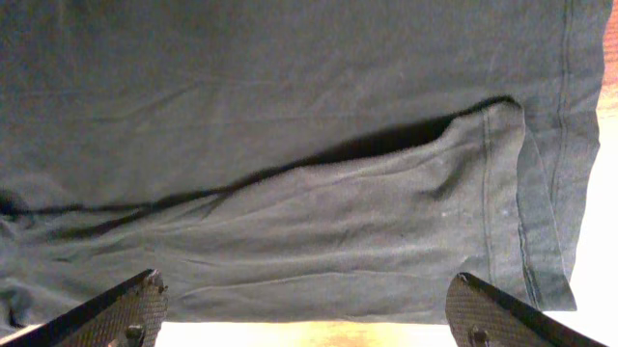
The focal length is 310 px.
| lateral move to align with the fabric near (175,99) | 11.0 centimetres left |
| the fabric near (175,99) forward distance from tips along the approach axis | 18.9 centimetres |
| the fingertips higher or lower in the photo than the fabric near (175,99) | lower |
